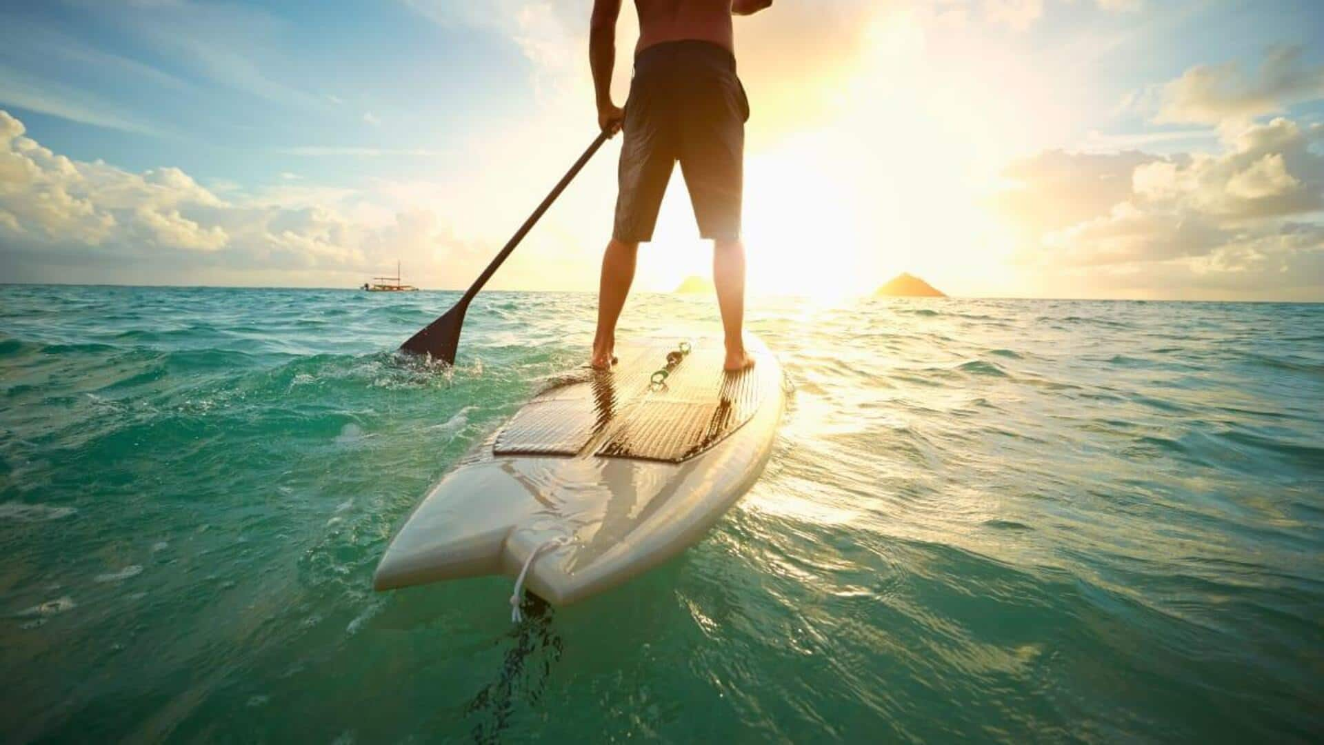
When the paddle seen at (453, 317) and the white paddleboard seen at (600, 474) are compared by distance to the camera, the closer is the white paddleboard.
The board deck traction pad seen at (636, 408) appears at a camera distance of 1.7m.
